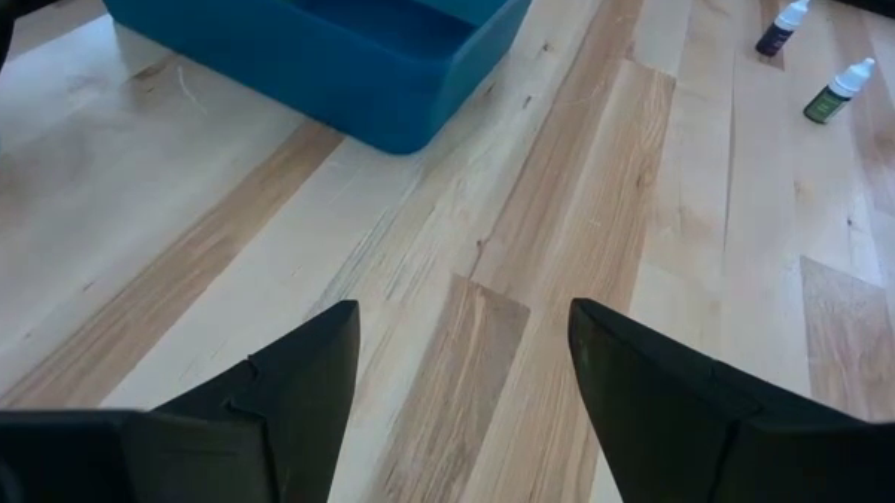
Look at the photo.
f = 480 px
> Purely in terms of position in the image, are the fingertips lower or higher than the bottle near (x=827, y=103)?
lower
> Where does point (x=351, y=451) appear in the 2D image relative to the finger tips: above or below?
below
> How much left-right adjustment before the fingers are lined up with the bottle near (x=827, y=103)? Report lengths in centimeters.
right: 29.0 centimeters
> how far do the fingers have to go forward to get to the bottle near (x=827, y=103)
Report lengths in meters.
0.276 meters
